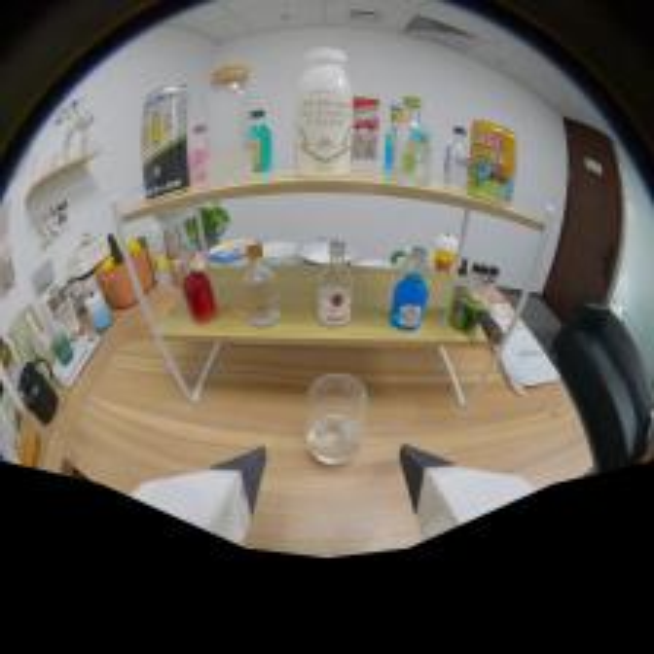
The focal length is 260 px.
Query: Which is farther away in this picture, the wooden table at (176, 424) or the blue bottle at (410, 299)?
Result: The wooden table
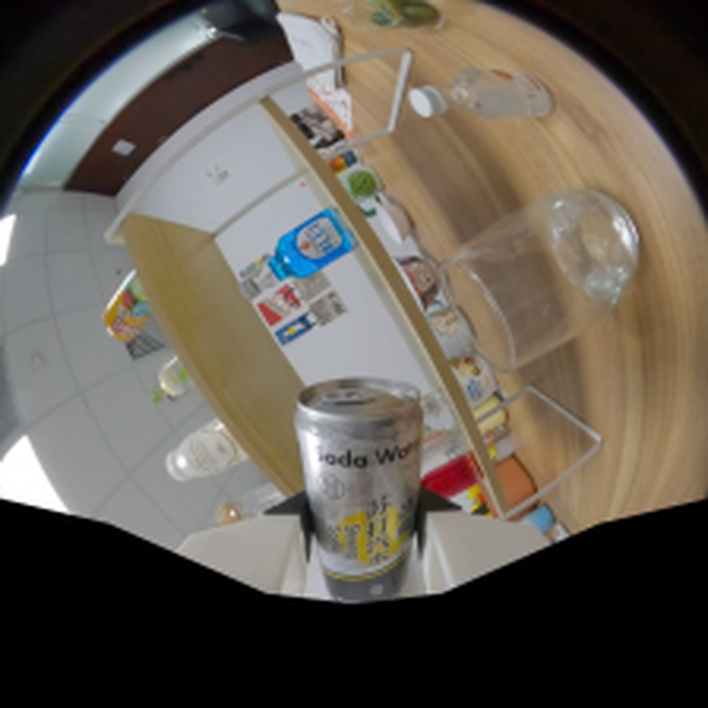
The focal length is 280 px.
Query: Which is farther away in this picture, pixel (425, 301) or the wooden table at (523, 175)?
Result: Pixel (425, 301)
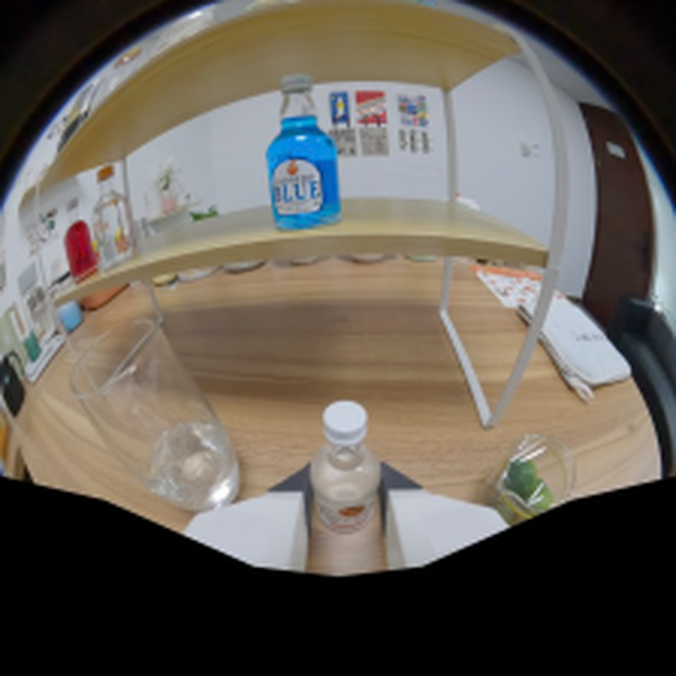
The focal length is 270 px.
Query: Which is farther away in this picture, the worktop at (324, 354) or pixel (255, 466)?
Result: The worktop at (324, 354)
